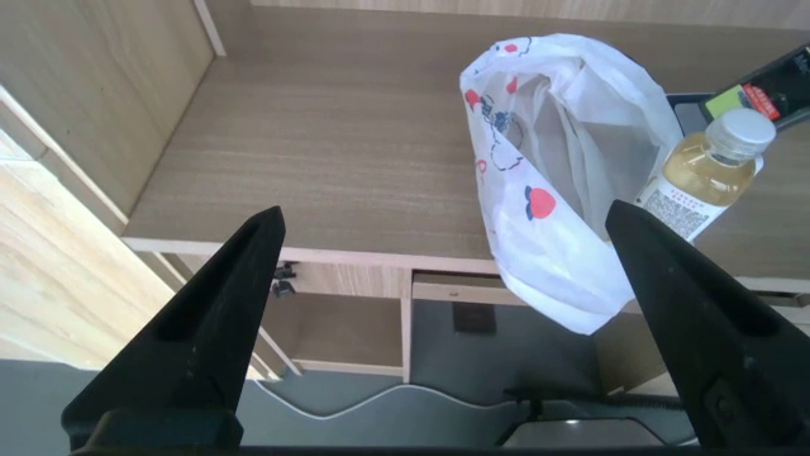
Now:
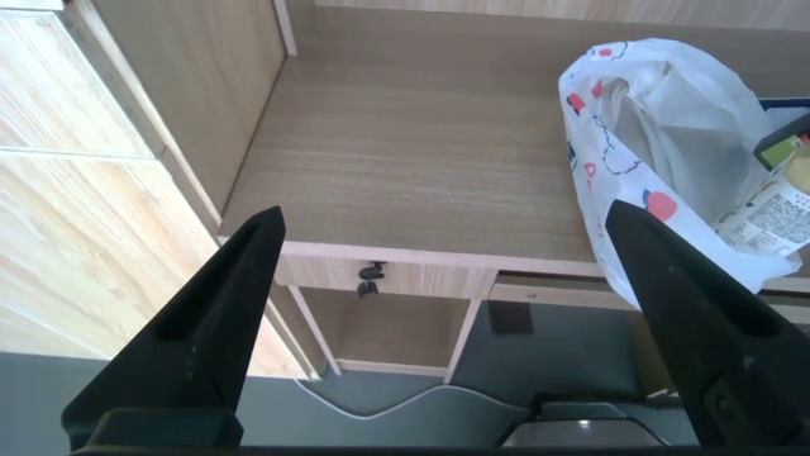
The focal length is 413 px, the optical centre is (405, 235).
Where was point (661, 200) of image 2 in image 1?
[542, 196]
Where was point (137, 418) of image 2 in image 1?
on the gripper
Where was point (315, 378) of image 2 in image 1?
[274, 378]
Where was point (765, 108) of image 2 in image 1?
[672, 103]
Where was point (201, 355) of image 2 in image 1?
on the gripper
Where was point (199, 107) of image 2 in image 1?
[91, 108]
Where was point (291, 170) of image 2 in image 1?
[204, 170]
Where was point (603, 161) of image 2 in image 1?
[490, 157]
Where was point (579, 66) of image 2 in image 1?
[483, 62]
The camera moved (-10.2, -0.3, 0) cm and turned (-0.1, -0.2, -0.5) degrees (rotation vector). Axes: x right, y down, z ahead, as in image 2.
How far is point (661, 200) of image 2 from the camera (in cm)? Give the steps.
Match in image 1: (542, 196)
Lens distortion: small
Corrected for the turn = (542, 196) rotated by (0.1, 0.2, 0.5) degrees = (544, 196)
Disparity in x = 544 − 661 = -117 px
Pixels from centre = 544 − 405 = 139 px
Depth = (focal length × move right − pixels from centre × move ahead) / disparity = (413 × (-10.2) − 139 × 0) / (-117) = (-4212.6 − 0) / (-117) = -4212.6 / (-117) = 36.0 cm
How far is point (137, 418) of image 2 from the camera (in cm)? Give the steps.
Match in image 1: it moves with the camera, so can't triangulate
Estimated depth ≈ 6.3 cm
